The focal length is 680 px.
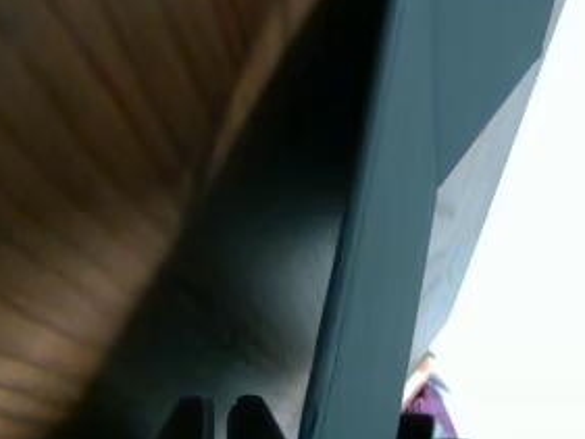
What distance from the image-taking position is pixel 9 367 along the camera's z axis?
4.38 inches

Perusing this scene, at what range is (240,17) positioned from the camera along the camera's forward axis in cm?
10.5

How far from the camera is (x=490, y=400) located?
3.804ft

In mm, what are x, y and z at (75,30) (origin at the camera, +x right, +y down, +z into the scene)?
(-26, -23, 78)

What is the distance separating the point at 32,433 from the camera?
134 mm

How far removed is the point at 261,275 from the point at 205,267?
0.132ft

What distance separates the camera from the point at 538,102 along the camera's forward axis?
16.24 inches

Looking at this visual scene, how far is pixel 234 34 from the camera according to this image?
0.106 meters

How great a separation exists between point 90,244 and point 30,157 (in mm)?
27

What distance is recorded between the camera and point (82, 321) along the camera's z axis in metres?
0.123

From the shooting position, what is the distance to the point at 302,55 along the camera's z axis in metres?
0.131

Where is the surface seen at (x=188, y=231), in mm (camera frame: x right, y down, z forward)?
(-22, 2, 137)

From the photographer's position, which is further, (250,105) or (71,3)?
(250,105)

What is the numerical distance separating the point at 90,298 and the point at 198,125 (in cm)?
3.7

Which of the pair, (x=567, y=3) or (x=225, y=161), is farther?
(x=567, y=3)

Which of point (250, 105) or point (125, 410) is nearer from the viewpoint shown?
point (250, 105)

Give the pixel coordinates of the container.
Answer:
(465,61)
